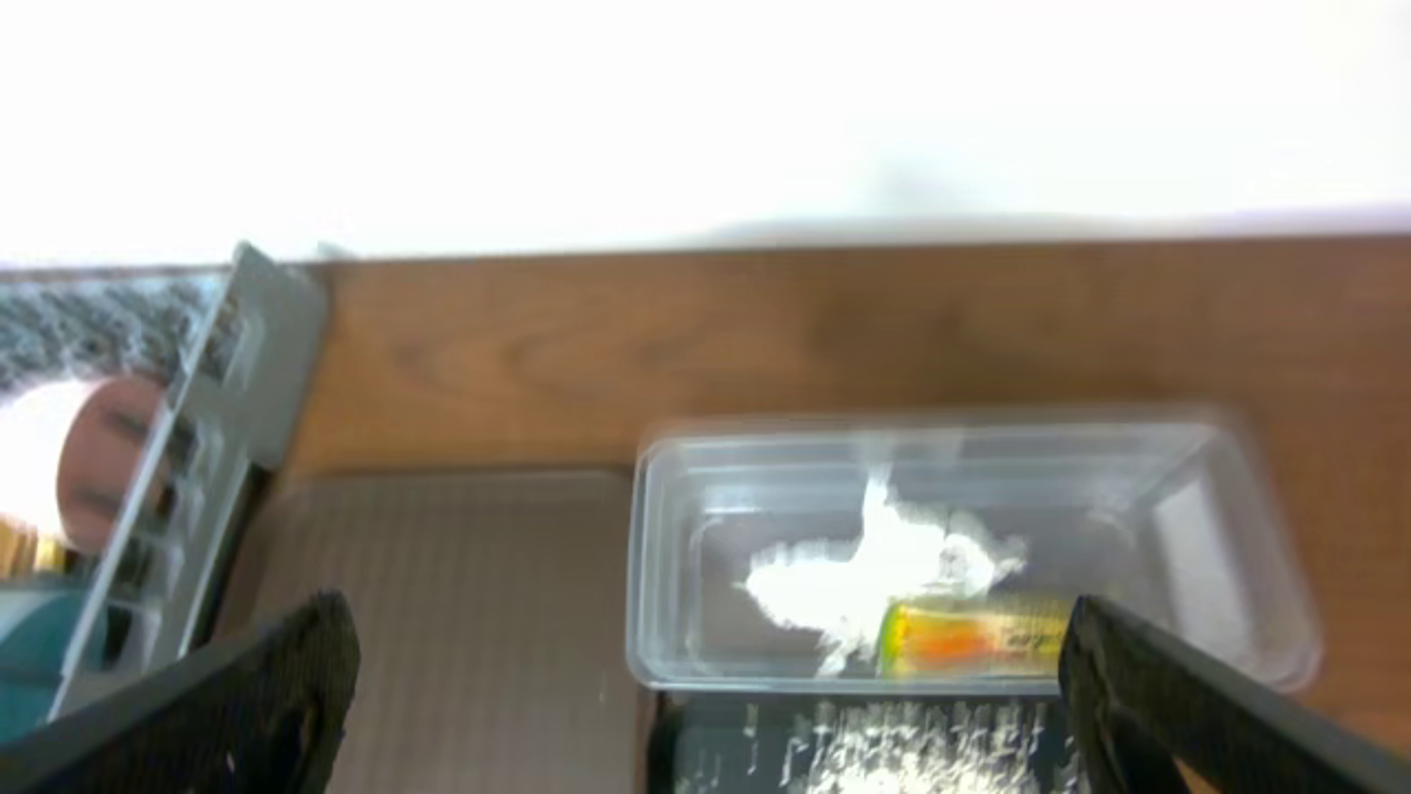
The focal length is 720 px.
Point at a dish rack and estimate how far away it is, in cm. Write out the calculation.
Pixel: (228, 415)
Edge pixels: (136, 476), (240, 520)
Span in the image = sqrt((240 - 136)**2 + (520 - 476)**2) = 113 px
Actual span ~ 7.4 cm
Distance from the camera = focal length * actual span / span in the image = 720 * 7.4 / 113 = 47.2 cm
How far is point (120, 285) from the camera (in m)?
0.53
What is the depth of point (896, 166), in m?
0.49
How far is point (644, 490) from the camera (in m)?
0.39
